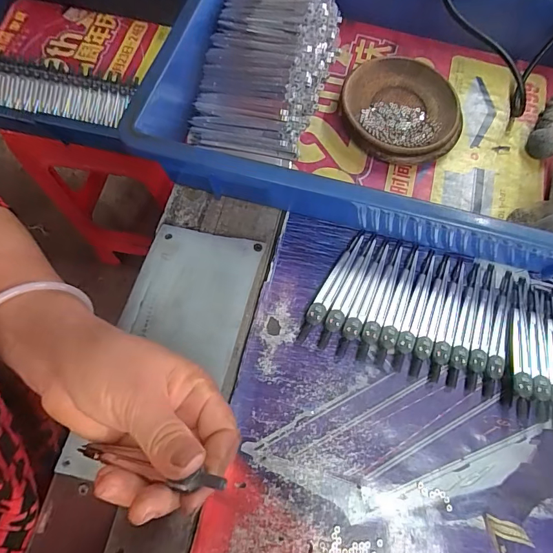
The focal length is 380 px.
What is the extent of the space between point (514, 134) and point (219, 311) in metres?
0.343

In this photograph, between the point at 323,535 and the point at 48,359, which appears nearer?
the point at 48,359

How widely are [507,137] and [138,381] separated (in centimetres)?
39.7

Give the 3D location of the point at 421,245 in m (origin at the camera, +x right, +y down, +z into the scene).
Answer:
(0.134, -0.028, 0.337)

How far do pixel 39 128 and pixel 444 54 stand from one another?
0.527m

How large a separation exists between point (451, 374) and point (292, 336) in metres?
0.134

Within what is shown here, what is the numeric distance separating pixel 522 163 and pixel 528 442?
259 mm

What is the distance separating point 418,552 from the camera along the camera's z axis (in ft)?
0.888

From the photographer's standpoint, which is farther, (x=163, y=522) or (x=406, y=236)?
(x=406, y=236)

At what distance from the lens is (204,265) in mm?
340

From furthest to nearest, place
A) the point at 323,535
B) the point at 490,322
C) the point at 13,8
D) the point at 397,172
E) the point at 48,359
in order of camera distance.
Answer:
the point at 13,8 → the point at 397,172 → the point at 490,322 → the point at 323,535 → the point at 48,359

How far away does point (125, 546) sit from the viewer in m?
0.286

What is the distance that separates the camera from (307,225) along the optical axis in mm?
353

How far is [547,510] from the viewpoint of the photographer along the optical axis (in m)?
0.270

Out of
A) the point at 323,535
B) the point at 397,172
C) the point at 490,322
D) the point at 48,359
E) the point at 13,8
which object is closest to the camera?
the point at 48,359

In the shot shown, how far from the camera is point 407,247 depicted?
340mm

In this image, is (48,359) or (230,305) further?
(230,305)

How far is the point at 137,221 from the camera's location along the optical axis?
3.564 ft

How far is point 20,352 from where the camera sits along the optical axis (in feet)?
0.844

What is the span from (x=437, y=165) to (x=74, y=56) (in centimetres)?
60.2

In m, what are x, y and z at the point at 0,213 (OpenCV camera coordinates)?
(-0.207, -0.049, 0.317)

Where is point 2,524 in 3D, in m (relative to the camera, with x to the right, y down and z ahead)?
(-0.172, 0.157, 0.275)

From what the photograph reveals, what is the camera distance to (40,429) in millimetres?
351
